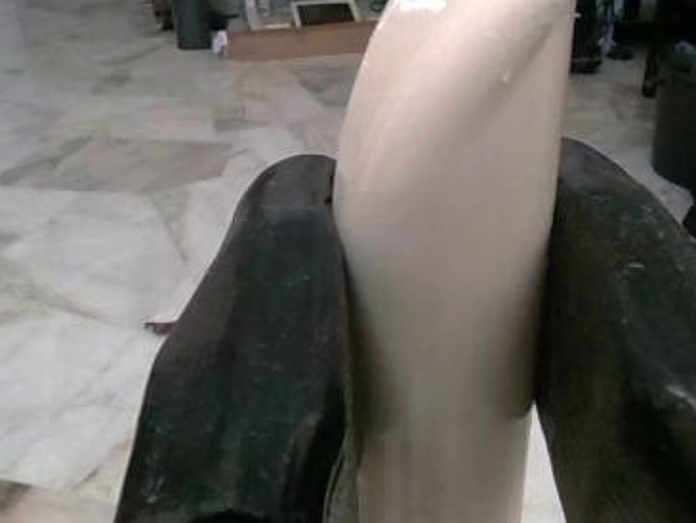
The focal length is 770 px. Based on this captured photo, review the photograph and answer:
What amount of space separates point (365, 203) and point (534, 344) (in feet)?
0.077

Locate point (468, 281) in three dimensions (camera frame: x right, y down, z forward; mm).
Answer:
(11, 2, 70)

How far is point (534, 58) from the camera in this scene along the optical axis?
6.1cm

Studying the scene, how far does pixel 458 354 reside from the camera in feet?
0.247

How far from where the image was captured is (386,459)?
0.086m

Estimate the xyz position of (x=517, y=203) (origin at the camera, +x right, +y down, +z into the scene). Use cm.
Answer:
(1.5, -0.5, 6.7)

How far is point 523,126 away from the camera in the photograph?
0.064m

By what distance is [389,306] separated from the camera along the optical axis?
7.3 cm

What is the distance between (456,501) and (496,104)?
0.163 feet

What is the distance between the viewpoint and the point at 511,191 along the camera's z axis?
66 mm

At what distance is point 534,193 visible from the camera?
2.71 inches

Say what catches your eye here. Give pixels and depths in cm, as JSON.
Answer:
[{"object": "dustpan handle", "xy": [449, 230], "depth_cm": 6.6}]

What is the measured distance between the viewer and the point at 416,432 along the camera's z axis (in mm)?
83
